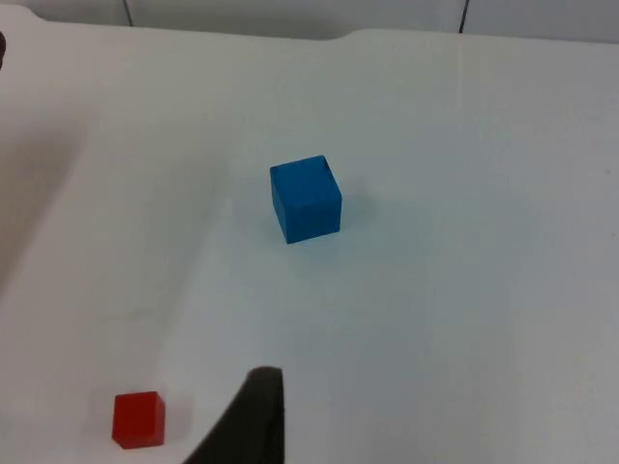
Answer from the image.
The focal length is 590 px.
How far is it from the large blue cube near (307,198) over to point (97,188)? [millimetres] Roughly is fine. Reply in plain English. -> Straight line: 212 mm.
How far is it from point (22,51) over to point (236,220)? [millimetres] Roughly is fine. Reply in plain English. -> Straight line: 361 mm.
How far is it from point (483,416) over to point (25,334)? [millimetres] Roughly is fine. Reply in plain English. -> Straight line: 352 mm.
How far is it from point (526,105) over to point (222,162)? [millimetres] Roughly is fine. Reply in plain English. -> Straight line: 320 mm.
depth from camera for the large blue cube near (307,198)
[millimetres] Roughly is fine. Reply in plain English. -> About 480 mm.
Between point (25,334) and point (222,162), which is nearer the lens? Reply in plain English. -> It's point (25,334).
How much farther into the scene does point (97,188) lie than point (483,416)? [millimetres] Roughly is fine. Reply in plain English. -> Roughly 132 mm farther from the camera.
